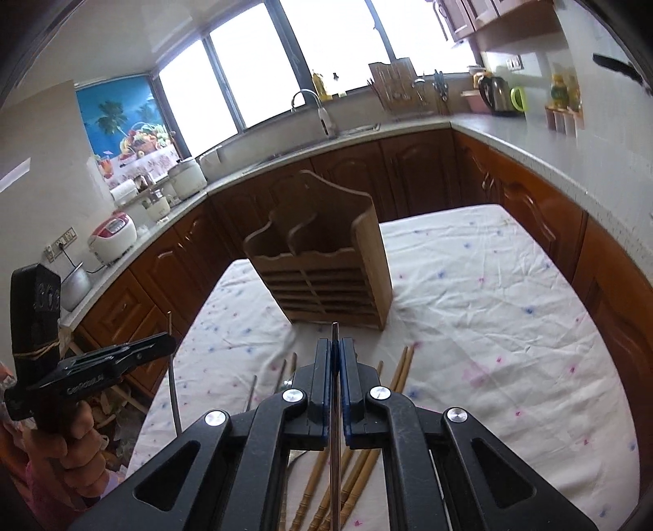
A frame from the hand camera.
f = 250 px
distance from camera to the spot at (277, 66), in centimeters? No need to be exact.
136

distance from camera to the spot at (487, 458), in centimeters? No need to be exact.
4

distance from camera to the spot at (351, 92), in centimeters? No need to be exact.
131

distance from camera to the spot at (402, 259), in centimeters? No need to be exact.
38

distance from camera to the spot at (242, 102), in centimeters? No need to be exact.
158

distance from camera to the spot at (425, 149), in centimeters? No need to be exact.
100

